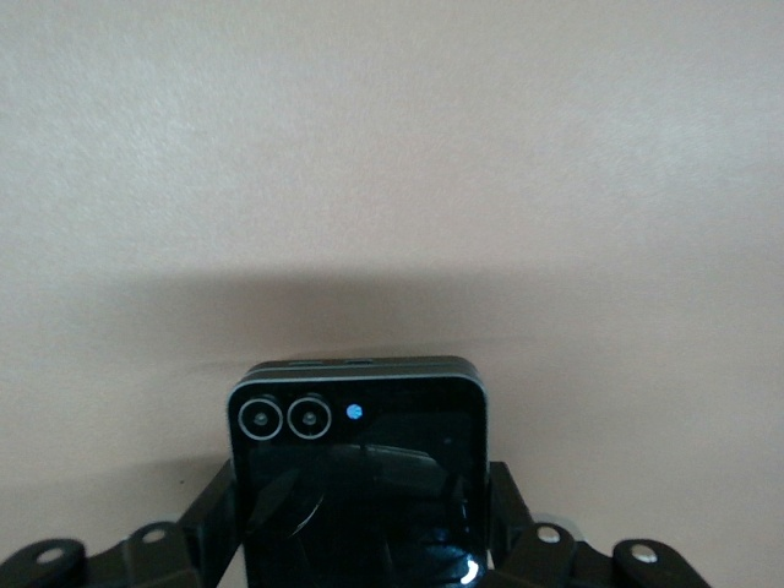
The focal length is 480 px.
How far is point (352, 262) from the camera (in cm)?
16.2
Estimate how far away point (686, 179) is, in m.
0.173
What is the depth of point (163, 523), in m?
0.117
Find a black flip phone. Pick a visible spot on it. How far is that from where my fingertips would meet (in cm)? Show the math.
Where the fingertips would meet: pixel (366, 478), depth ≈ 16.4 cm
Black flip phone: pixel (360, 453), depth ≈ 13.8 cm
Ahead = object depth - fingertip depth = 13.8 - 16.4 = -2.6 cm
Right of the fingertips ≈ 0.0 cm
Down from the fingertips ≈ -1.7 cm
Distance = √(ahead² + right² + down²) = √((-2.6)² + 0.0² + (-1.7)²) = 3.1 cm
